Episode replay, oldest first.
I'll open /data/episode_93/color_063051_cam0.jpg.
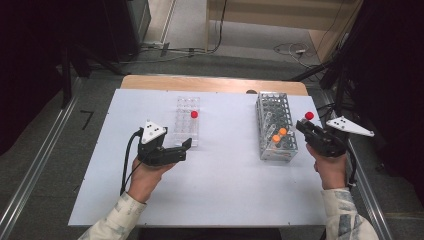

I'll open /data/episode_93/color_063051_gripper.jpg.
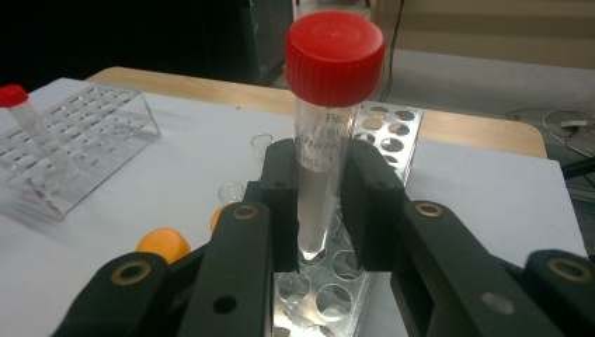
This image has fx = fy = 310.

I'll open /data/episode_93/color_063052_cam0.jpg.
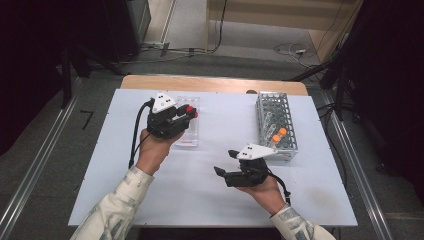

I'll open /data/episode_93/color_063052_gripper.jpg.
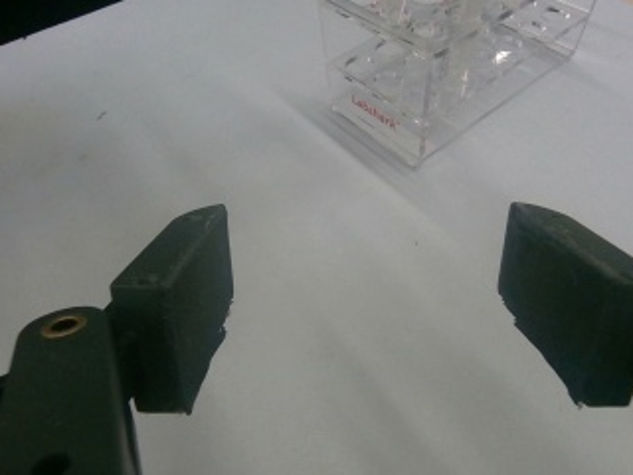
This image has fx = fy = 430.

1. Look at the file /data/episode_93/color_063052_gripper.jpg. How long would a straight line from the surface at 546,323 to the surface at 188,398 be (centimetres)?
about 7.0 cm
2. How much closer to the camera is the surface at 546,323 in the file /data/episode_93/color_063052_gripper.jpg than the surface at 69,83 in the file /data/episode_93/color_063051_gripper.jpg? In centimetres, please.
48.4 cm
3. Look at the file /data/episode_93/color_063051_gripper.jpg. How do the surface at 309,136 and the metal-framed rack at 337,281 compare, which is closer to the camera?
the surface at 309,136
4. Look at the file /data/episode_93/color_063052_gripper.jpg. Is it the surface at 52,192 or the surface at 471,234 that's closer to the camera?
the surface at 471,234
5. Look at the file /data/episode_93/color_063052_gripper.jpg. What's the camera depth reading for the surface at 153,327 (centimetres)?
about 7.1 cm
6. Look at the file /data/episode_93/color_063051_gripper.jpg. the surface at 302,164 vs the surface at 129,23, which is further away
the surface at 129,23
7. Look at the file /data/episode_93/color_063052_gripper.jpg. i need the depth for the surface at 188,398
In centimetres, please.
about 7.6 cm
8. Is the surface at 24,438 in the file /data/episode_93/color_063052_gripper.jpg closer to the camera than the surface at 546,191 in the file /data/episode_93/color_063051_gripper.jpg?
yep
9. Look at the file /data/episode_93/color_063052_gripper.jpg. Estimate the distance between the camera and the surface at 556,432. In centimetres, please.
about 15.8 cm
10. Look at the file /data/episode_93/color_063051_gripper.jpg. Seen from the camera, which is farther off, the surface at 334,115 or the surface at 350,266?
the surface at 350,266
